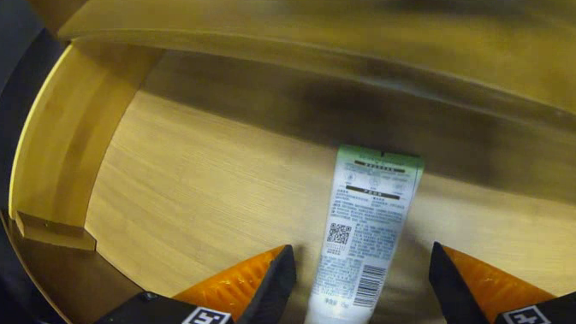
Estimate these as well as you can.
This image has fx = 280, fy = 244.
How far into the scene is pixel (x=495, y=69), counting from the camera? Answer in centimetres. A rough figure will do.

approx. 6 centimeters

Give an estimate of the distance between pixel (x=282, y=170) and pixel (x=430, y=8). Answer in centimetres. A rough figure will do.

approx. 15 centimeters

Pixel (x=273, y=8) to pixel (x=495, y=69), how far? Answer in centimetres. A rough figure will do.

approx. 8 centimeters

Of pixel (x=273, y=8) and pixel (x=282, y=170), which has the smaller depth?

pixel (x=273, y=8)

